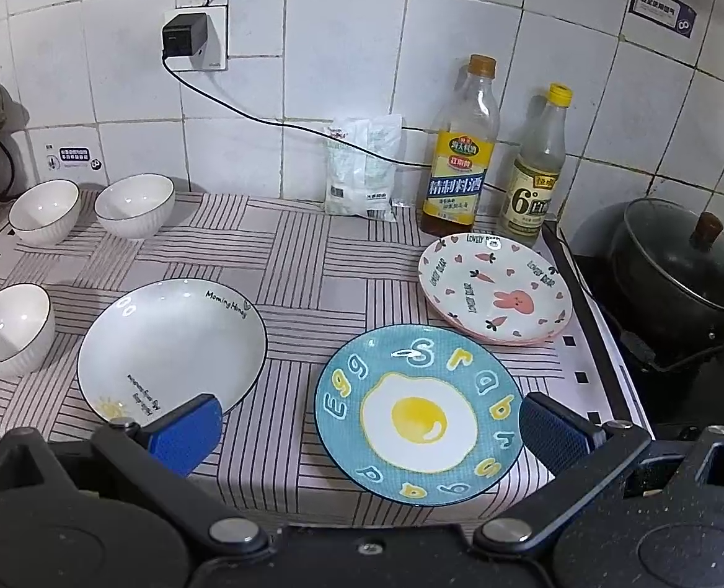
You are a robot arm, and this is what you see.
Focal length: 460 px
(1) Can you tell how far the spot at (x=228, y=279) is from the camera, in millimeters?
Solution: approximately 542 mm
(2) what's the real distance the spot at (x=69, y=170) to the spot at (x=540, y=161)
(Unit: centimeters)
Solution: approximately 71.9 cm
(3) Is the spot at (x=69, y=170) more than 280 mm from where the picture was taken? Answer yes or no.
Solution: yes
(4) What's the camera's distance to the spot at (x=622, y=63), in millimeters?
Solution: approximately 516 mm
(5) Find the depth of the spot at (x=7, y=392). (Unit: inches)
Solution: approximately 15.1 in
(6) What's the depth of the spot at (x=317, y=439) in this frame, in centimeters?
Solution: approximately 40.2 cm
